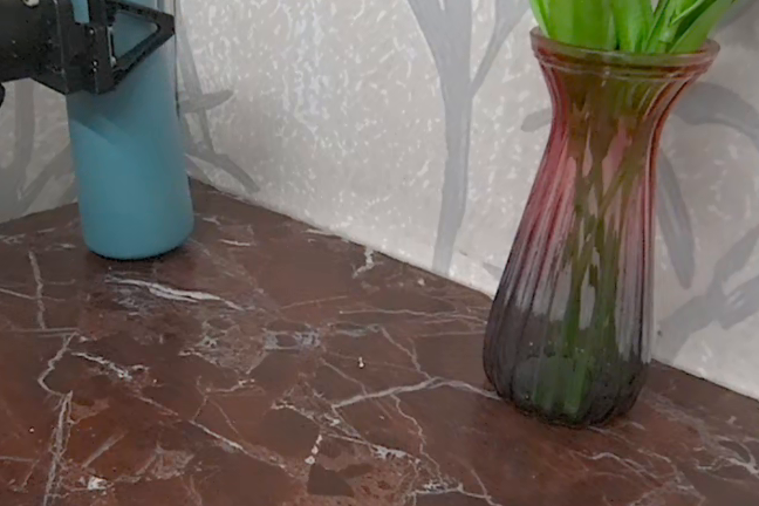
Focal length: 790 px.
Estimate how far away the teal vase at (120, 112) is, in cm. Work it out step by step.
Real span ≈ 8.8 cm
Endpoints: (68, 120), (177, 105)
Apparent span = √((177 - 68)² + (120 - 105)²) = 110 px
Distance from the camera = focal length × real span / apparent span = 790 × 8.8 / 110 = 63.2 cm
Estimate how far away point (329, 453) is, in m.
0.465
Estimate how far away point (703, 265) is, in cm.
58.0
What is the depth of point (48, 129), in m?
0.860
